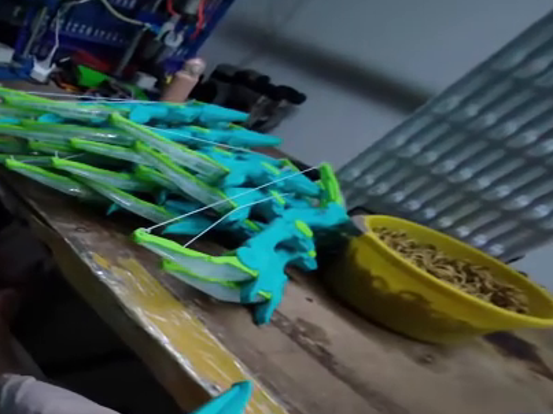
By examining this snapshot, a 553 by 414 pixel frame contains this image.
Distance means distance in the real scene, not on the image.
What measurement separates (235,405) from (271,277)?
387mm

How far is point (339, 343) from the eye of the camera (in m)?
0.744

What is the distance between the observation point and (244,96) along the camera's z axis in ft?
9.456

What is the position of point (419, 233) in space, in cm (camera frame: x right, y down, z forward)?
(23.4, 7.8, 108.5)

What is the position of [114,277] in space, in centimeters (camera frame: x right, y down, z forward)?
(-16.8, 10.3, 56.0)

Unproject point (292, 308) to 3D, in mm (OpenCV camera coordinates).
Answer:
(42, 200, 775)

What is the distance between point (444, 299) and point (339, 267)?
14.6 centimetres

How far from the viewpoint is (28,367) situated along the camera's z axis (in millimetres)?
591

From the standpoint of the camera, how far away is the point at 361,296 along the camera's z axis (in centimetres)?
87.0

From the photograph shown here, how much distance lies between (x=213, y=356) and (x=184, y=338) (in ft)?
0.141

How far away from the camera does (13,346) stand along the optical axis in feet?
2.043

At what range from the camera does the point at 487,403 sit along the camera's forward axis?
2.665 ft

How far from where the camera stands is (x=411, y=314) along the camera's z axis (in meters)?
0.845

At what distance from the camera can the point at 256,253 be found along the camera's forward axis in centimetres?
66.8

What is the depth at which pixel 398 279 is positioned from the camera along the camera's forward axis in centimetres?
85.2
